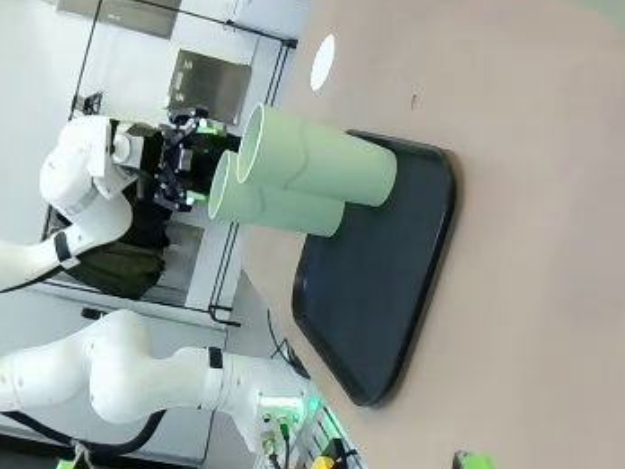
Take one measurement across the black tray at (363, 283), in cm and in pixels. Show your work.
Real size ≈ 26.5 cm
Opposite edges: (332, 373), (410, 143)
Apparent size = √((410 - 332)² + (373 - 143)²) = 243 px
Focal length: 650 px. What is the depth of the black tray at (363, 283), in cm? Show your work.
Distance = focal length · real size / apparent size = 650 · 26.5 / 243 = 70.9 cm
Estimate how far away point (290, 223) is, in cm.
80.2
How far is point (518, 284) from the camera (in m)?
0.454
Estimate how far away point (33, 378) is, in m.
1.110
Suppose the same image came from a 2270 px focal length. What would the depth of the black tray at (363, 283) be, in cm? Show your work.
Distance = focal length · real size / apparent size = 2270 · 26.5 / 243 = 247.6 cm
